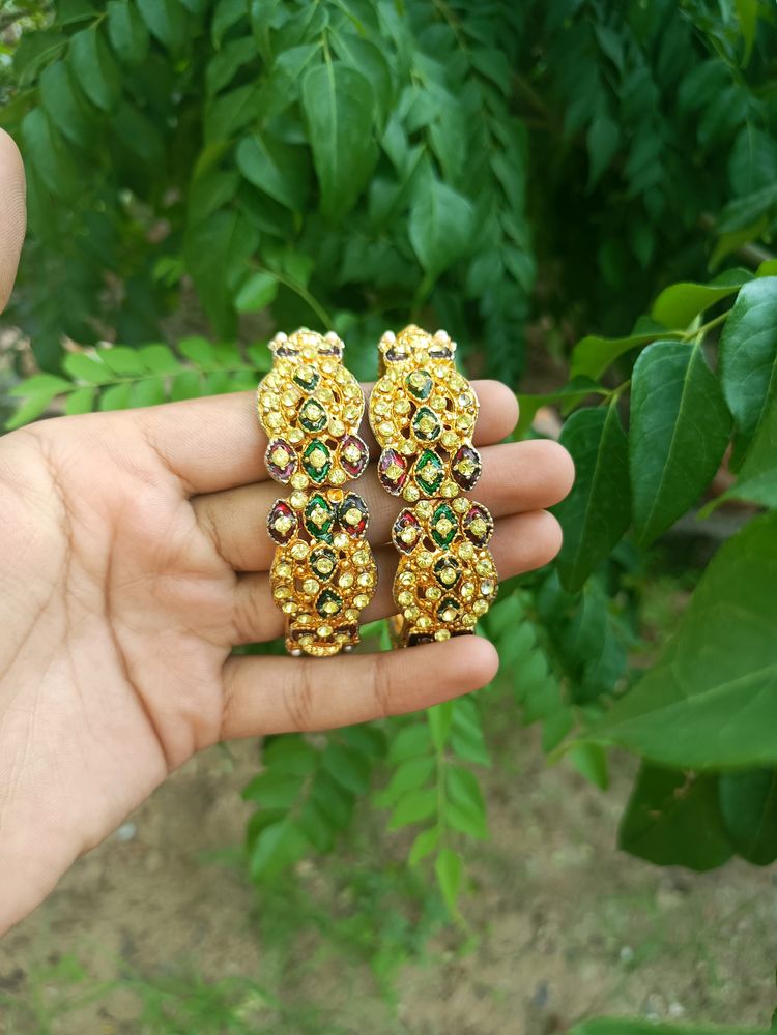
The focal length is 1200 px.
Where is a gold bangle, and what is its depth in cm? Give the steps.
Pixel: (316, 496)
Edge pixels: (304, 328), (328, 654)
Apparent size = √((328 - 304)² + (654 - 328)²) = 327 px
True size ≈ 7.1 cm
Depth = focal length · true size / apparent size = 1200 · 7.1 / 327 = 26.1 cm
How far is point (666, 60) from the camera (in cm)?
31.7
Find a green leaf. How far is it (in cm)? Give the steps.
Pixel: (672, 435)
Edge pixels: (656, 538), (683, 344)
Apparent size = √((683 - 656)² + (538 - 344)²) = 196 px
True size ≈ 3.6 cm
Depth = focal length · true size / apparent size = 1200 · 3.6 / 196 = 22.0 cm
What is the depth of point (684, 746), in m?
0.156
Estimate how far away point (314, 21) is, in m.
0.264
